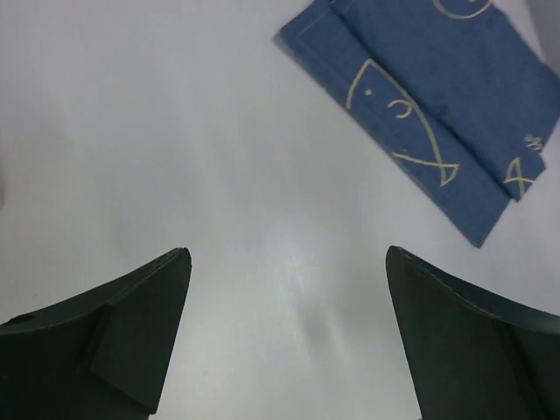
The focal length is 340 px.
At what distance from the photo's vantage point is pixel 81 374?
73mm

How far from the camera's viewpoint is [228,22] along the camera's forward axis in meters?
0.42

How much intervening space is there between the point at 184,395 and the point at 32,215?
238 mm

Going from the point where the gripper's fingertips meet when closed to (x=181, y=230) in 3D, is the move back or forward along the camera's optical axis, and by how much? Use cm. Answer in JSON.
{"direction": "forward", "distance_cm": 22.3}

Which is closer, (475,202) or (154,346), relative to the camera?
(154,346)

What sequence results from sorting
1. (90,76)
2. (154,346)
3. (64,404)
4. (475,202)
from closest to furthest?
(64,404)
(154,346)
(90,76)
(475,202)

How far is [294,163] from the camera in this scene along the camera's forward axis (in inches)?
16.55

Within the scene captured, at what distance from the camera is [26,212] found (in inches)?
12.99

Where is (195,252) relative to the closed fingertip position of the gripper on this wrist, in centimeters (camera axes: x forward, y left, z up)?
(22.4, 9.8, -2.7)

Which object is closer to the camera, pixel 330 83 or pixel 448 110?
pixel 330 83

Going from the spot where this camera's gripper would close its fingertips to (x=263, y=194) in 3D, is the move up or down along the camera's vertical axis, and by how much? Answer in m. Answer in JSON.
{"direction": "up", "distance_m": 0.038}

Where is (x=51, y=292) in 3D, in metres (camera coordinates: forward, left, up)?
(0.330, 0.228, -0.080)

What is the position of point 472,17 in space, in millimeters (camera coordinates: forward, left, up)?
(550, -307, 314)

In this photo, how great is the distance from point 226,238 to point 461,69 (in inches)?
17.63

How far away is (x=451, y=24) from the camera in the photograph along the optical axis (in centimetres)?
53.3

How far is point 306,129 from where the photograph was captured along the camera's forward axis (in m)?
0.43

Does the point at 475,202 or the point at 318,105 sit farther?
the point at 475,202

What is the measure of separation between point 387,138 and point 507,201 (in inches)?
9.04

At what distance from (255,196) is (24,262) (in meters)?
0.24

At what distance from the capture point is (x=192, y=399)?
0.36 m

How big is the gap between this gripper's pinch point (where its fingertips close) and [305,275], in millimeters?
268

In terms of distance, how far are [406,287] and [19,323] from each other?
11.3 centimetres

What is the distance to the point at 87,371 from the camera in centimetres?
7.5

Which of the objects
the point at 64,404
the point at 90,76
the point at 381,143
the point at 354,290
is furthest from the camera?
the point at 381,143

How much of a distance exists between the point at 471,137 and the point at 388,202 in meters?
0.18

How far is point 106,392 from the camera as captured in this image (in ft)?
0.27

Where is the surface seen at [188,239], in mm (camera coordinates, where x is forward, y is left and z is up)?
(373, 105, -31)
